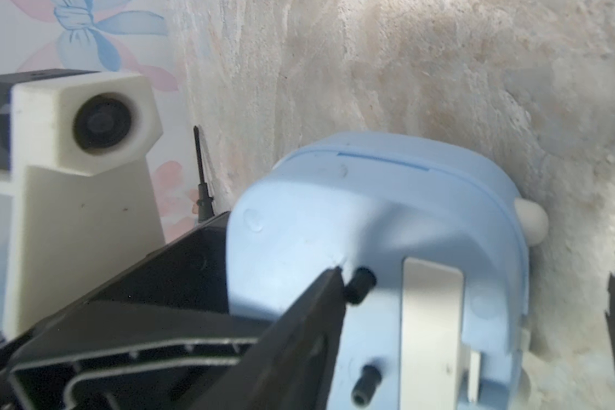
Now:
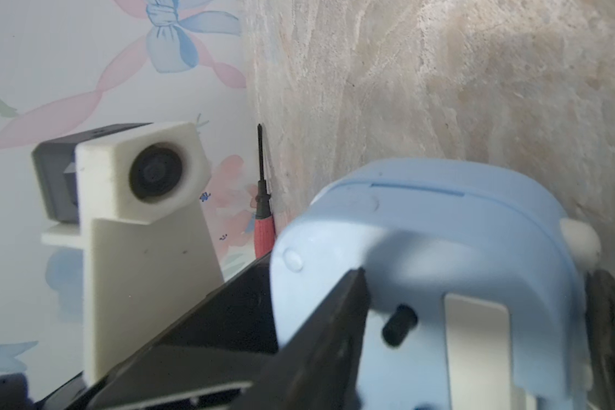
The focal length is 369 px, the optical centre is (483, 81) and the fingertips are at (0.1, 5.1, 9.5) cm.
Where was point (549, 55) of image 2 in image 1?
[446, 37]
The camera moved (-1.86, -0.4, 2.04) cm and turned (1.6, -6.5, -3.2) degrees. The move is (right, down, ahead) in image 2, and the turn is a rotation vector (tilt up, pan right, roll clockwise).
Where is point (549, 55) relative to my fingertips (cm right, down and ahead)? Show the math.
Match in image 1: (446, 37)
Lens distortion: small
Corrected for the turn = (446, 37) rotated by (-1.6, 6.5, 3.2) degrees = (490, 47)
Disparity in x = 490 - 549 = -59 px
Pixels from centre = 490 - 483 = 7 px
Depth = (focal length × move right - pixels from centre × move ahead) / disparity = (369 × (-1.86) - 7 × 2.04) / (-59) = (-686.34 - 14.28) / (-59) = -700.62 / (-59) = 11.9 cm
Right of the camera = (x - centre x) × depth / focal length = (549 - 483) × 11.9 / 369 = 2.1 cm
Down from the camera = (y - centre y) × depth / focal length = (55 - 81) × 11.9 / 369 = -0.8 cm
From the fingertips = (right, down, depth) - fingertips = (2.1, -0.8, 11.9) - (0.1, 5.1, 9.5) = (2.0, -5.9, 2.4) cm
Is that point where the fingertips would close? no
